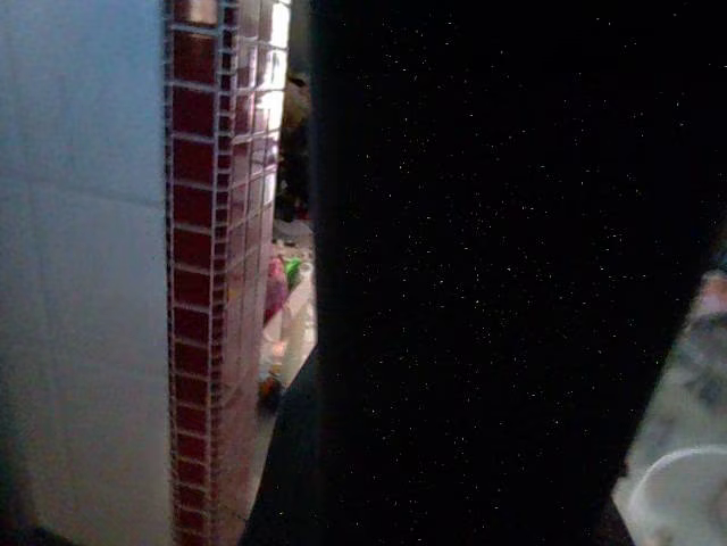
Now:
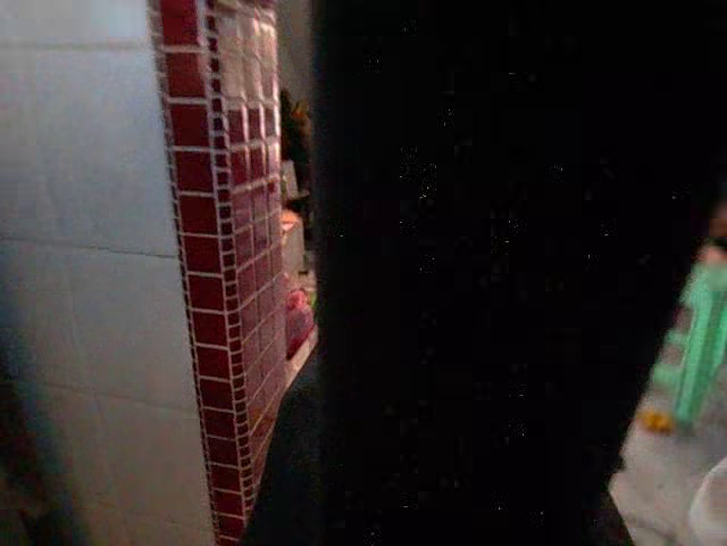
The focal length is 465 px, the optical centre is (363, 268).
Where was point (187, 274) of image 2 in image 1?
[173, 227]
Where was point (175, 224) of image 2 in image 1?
[165, 170]
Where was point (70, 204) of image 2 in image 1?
[44, 134]
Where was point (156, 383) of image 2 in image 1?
[124, 343]
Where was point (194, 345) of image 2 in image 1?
[172, 305]
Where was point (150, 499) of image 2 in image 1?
[105, 466]
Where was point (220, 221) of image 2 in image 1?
[218, 171]
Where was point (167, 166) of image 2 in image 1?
[163, 103]
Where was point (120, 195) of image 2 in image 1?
[105, 130]
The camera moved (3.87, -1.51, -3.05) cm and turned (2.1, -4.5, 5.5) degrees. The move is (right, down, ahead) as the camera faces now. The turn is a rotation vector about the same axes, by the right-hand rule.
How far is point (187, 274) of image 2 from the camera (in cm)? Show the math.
In image 1: (173, 227)
Lens distortion: small
Without the rotation = (173, 227) rotated by (-2.1, 4.5, -5.5) degrees = (213, 261)
Shift in x = 213 - 187 = 26 px
Pixels from centre = 213 - 363 = -150 px
Depth = (focal length × move right - pixels from centre × move ahead) / shift = (465 × 3.87 - (-150) × (-3.05)) / 26 = (1799.55 - 457.5) / 26 = 1342.05 / 26 = 51.6 cm
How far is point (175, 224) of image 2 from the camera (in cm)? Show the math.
In image 1: (165, 170)
Lens distortion: small
Without the rotation = (165, 170) rotated by (-2.1, 4.5, -5.5) degrees = (201, 207)
Shift in x = 201 - 175 = 26 px
Pixels from centre = 201 - 363 = -162 px
Depth = (focal length × move right - pixels from centre × move ahead) / shift = (465 × 3.87 - (-162) × (-3.05)) / 26 = (1799.55 - 494.1) / 26 = 1305.45 / 26 = 50.2 cm
